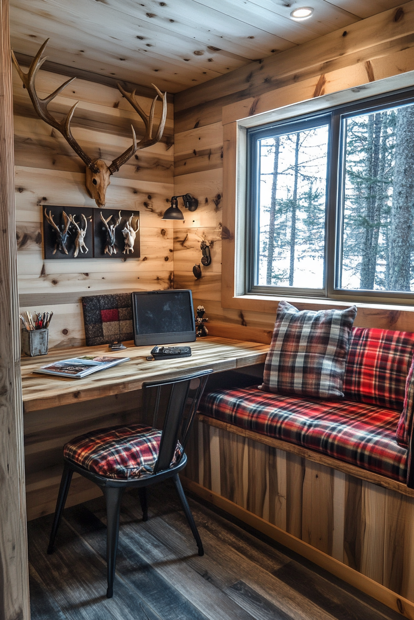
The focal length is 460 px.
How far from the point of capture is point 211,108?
9.67ft

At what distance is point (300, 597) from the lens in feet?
5.87

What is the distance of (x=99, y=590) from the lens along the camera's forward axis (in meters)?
1.84

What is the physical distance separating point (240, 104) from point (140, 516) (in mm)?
2396

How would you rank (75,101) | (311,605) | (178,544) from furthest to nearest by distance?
(75,101) > (178,544) > (311,605)

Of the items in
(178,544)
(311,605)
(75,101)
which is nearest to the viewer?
(311,605)

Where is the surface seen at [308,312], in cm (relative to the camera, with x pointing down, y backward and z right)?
(2, -241, 53)

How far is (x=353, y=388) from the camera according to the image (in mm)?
2246

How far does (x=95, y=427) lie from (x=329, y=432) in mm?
1399

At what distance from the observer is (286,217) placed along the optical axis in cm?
279

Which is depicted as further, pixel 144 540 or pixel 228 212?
pixel 228 212

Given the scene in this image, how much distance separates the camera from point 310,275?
8.80 ft

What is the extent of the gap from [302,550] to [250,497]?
347 millimetres

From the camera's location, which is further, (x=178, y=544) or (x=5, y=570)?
(x=178, y=544)

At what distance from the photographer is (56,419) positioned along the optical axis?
2.48m

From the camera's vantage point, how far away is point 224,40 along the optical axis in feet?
7.86

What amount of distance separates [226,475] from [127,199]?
1765 millimetres

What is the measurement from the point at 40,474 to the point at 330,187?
7.22ft

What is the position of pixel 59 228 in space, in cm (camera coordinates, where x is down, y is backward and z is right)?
(-46, -260, -83)

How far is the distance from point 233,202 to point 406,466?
1.81 meters

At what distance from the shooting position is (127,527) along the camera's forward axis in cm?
229

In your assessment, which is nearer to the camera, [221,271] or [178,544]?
[178,544]

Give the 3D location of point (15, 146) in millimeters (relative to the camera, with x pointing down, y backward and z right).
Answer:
(-855, -2414, -1003)
